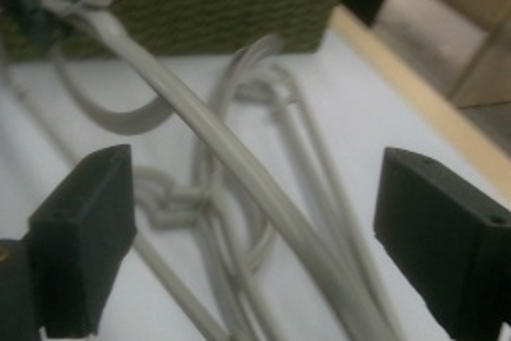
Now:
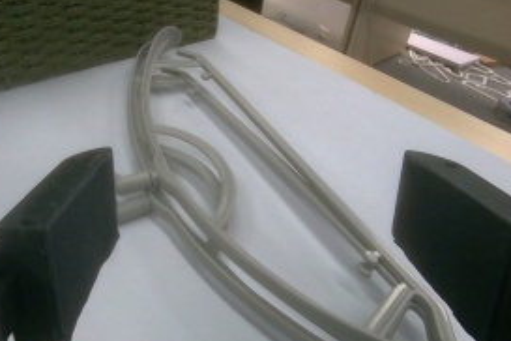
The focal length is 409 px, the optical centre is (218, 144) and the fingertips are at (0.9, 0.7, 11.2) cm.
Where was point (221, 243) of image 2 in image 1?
[244, 284]
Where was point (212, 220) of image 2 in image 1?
[245, 256]
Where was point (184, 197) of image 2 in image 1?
[227, 223]
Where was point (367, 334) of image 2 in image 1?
out of view
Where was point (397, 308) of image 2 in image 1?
out of view
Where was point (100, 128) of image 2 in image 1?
[173, 123]
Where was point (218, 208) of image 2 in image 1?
[255, 246]
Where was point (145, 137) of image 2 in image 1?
[210, 148]
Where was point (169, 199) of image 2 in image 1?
[213, 221]
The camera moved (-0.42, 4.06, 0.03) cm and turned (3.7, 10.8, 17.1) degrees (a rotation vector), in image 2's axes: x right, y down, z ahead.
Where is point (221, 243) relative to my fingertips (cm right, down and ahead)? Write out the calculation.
Same point in image 1: (244, 284)
Lens distortion: small
Corrected for the turn = (244, 284) rotated by (-3.7, -10.8, -17.1) degrees = (212, 311)
Parallax in y = 311 - 243 = 68 px
Pixels from centre = 311 - 144 = 167 px
Depth = (focal length × move down - pixels from centre × move ahead) / parallax = (409 × 4.06 - 167 × 0.03) / 68 = (1660.54 - 5.01) / 68 = 1655.53 / 68 = 24.3 cm
Right of the camera = (x - centre x) × depth / focal length = (221 - 218) × 24.3 / 409 = 0.2 cm
Down from the camera = (y - centre y) × depth / focal length = (243 - 144) × 24.3 / 409 = 5.9 cm
From the fingertips = (right, down, depth) - fingertips = (0.2, 5.9, 24.3) - (0.9, 0.7, 11.2) = (-0.7, 5.2, 13.1) cm
If I closed now, would that point be between the fingertips? no
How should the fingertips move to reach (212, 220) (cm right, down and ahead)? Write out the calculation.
Same point in image 1: (245, 256)
Lens distortion: small
Corrected for the turn = (245, 256) rotated by (-3.7, -10.8, -17.1) degrees = (205, 283)
Parallax in y = 283 - 220 = 63 px
Pixels from centre = 283 - 144 = 139 px
Depth = (focal length × move down - pixels from centre × move ahead) / parallax = (409 × 4.06 - 139 × 0.03) / 63 = (1660.54 - 4.17) / 63 = 1656.37 / 63 = 26.3 cm
Right of the camera = (x - centre x) × depth / focal length = (212 - 218) × 26.3 / 409 = -0.4 cm
Down from the camera = (y - centre y) × depth / focal length = (220 - 144) × 26.3 / 409 = 4.9 cm
From the fingertips = (right, down, depth) - fingertips = (-0.4, 4.9, 26.3) - (0.9, 0.7, 11.2) = (-1.3, 4.2, 15.1) cm
If I closed now, would that point be between the fingertips? no
